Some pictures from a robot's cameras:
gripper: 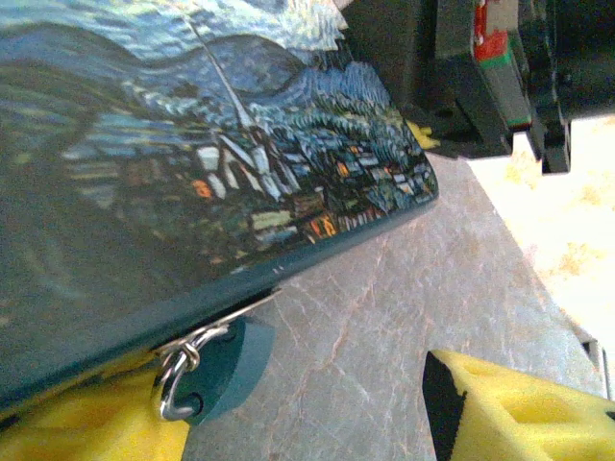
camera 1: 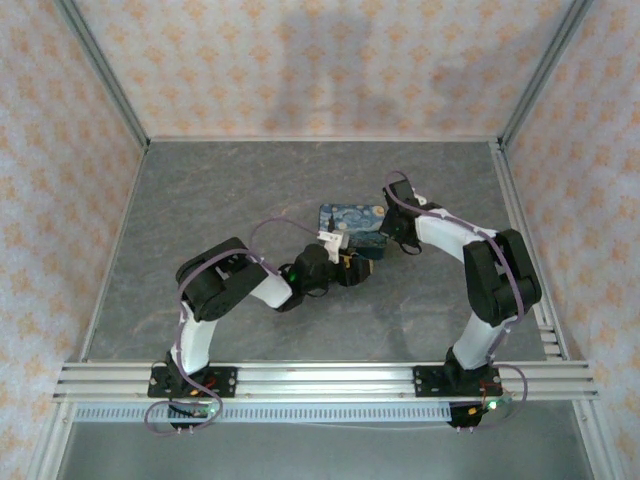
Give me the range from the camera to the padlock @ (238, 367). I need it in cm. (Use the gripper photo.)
8.0
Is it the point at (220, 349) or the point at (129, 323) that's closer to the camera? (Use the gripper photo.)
point at (129, 323)
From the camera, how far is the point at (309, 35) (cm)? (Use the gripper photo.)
9.7
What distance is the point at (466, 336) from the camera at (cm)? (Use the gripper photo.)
24.7
